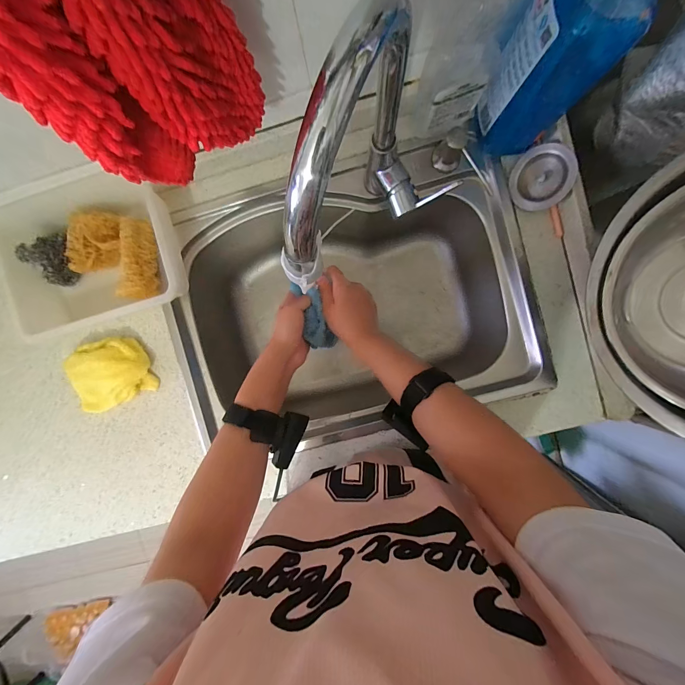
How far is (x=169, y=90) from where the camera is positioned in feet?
0.765

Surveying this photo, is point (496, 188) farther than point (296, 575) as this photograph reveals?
Yes

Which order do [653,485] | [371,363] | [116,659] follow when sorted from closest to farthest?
[116,659] → [371,363] → [653,485]

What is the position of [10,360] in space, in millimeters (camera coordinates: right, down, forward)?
(-554, 29, 542)

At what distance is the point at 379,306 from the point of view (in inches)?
28.26

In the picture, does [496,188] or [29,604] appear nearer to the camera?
[496,188]

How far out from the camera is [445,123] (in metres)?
0.455

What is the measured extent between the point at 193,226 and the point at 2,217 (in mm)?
239

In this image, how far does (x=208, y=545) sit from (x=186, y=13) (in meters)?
0.413

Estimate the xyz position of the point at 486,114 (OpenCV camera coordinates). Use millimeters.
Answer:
(196, -308, 439)

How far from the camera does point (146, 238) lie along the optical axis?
0.511 m

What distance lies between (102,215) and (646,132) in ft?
2.394

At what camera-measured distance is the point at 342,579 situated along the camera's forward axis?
0.658 ft

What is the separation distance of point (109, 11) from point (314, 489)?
376 mm

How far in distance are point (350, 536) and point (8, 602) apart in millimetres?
2214

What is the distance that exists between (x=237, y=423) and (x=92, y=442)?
385 millimetres

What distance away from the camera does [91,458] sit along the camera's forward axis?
0.562m

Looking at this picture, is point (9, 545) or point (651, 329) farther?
point (9, 545)

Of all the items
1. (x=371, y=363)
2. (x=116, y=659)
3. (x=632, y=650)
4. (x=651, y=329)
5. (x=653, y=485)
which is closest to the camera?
(x=632, y=650)

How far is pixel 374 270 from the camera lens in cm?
70.5

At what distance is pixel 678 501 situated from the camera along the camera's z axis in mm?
766

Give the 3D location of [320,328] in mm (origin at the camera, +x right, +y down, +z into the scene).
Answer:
(-29, -19, 438)

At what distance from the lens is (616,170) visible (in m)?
0.461
